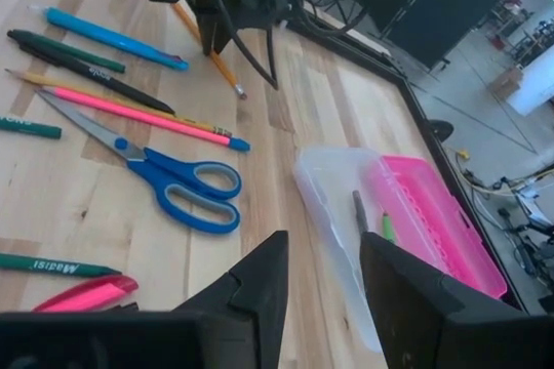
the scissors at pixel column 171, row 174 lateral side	Left.
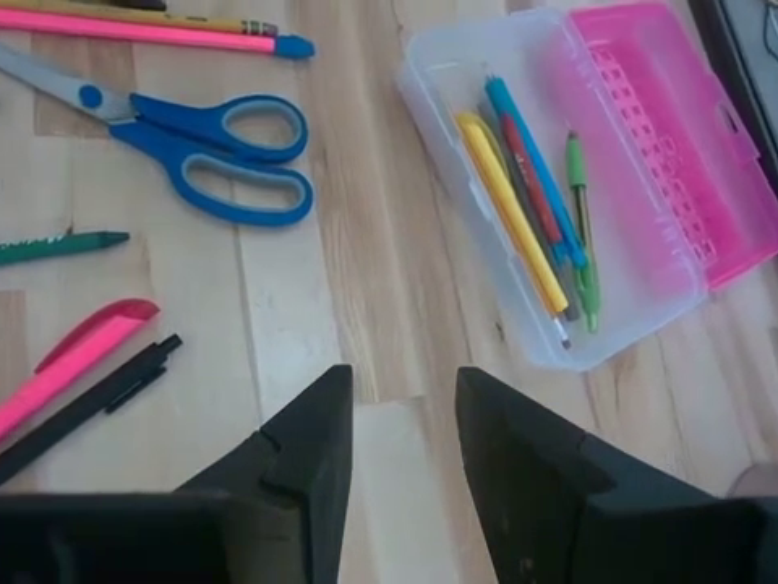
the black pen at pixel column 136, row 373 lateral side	Left.
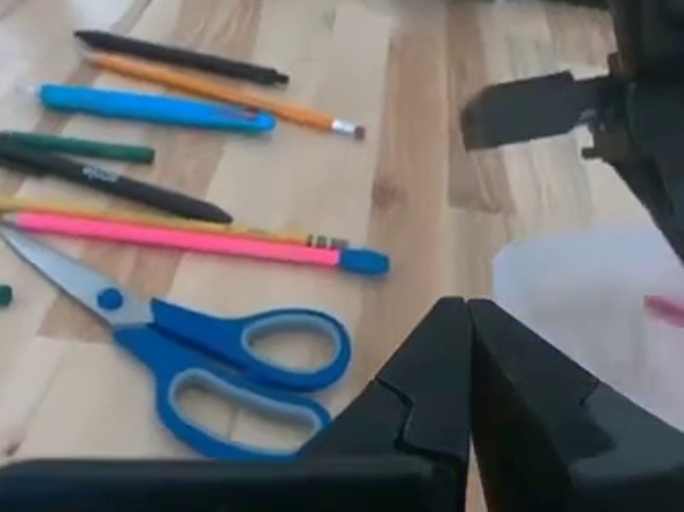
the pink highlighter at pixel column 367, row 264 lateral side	Left.
